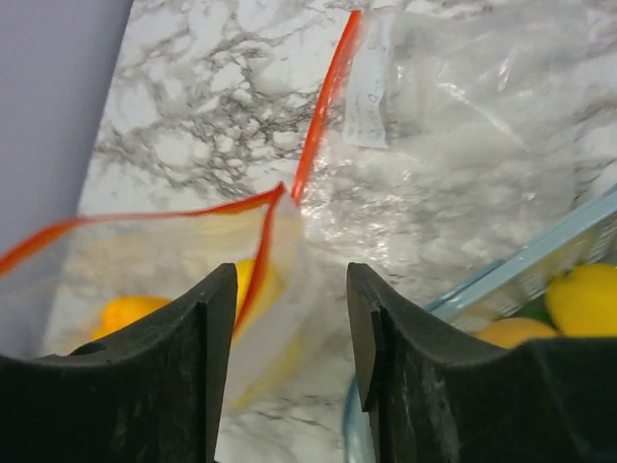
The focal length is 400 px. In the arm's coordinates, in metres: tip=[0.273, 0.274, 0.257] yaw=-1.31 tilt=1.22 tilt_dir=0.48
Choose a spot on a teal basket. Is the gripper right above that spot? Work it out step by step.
Teal basket: at (559, 252)
Where the gripper would land: (437, 305)
Error right in the image ≈ 0.091 m
Error up in the image ≈ 0.011 m
Image right, in the arm's axes = (cos(yaw), sin(yaw)) = (cos(-1.31), sin(-1.31)) = (0.258, -0.966)
Image up, in the arm's axes = (-sin(yaw), cos(yaw)) = (0.966, 0.258)
Move = error right × image right + error up × image up = 0.091 × (0.258, -0.966) + 0.011 × (0.966, 0.258) = (0.034, -0.085) m
New position = tip + move = (0.273, 0.274) + (0.034, -0.085) = (0.307, 0.189) m
Length of the move = √(0.034² + (-0.085)²) = 0.092 m
Lined up (within 0.02 m)? 0.092 ≥ 0.02, so no
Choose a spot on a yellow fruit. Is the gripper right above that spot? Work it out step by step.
Yellow fruit: at (589, 301)
Where the gripper would land: (437, 305)
Error right in the image ≈ 0.107 m
Error up in the image ≈ -0.008 m
Image right, in the arm's axes = (cos(yaw), sin(yaw)) = (cos(-1.31), sin(-1.31)) = (0.258, -0.966)
Image up, in the arm's axes = (-sin(yaw), cos(yaw)) = (0.966, 0.258)
Move = error right × image right + error up × image up = 0.107 × (0.258, -0.966) + (-0.008) × (0.966, 0.258) = (0.020, -0.105) m
New position = tip + move = (0.273, 0.274) + (0.020, -0.105) = (0.293, 0.169) m
Length of the move = √(0.020² + (-0.105)²) = 0.107 m
Lined up (within 0.02 m)? 0.107 ≥ 0.02, so no
